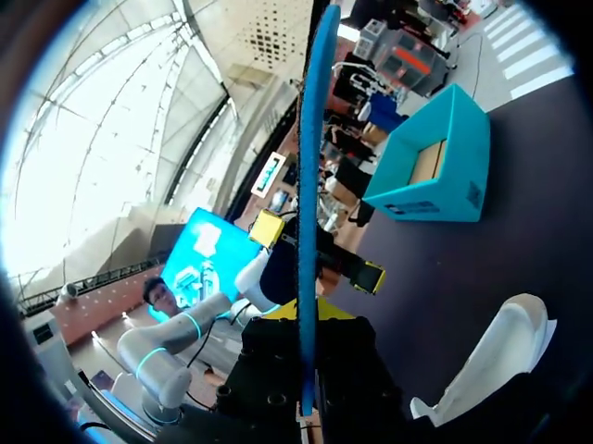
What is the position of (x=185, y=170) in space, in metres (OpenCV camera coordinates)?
(-3.842, -1.775, 5.007)

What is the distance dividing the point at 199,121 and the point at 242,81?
1.918 m

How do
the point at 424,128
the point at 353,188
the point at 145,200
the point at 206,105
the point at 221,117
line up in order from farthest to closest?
the point at 221,117
the point at 206,105
the point at 145,200
the point at 353,188
the point at 424,128

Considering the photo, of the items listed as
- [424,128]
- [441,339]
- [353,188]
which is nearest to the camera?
[441,339]

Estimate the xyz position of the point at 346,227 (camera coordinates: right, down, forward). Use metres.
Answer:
(0.682, -0.011, 3.524)

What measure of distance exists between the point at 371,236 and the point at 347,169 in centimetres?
121.1

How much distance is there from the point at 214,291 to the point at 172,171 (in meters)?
5.176

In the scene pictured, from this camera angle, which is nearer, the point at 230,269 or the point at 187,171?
the point at 230,269

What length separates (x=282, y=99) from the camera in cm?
592.7

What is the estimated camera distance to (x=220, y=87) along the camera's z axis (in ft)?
14.501

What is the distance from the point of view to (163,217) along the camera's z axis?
4.818m

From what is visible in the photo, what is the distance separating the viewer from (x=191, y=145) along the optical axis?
15.653 ft

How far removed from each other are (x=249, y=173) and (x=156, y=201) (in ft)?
11.731

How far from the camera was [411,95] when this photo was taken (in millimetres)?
3142

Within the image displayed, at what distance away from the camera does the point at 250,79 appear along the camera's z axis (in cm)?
480.7

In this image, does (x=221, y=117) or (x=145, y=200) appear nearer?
(x=145, y=200)

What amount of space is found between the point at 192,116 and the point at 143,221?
10.985 feet

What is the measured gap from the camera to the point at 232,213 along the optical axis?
6.749 metres

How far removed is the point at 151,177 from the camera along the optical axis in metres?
3.927

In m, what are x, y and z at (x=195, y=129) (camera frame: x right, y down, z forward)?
(-3.426, -2.959, 4.571)

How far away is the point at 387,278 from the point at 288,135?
7.524m

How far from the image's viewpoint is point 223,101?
485.1 cm

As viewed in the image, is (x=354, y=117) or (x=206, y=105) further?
(x=354, y=117)
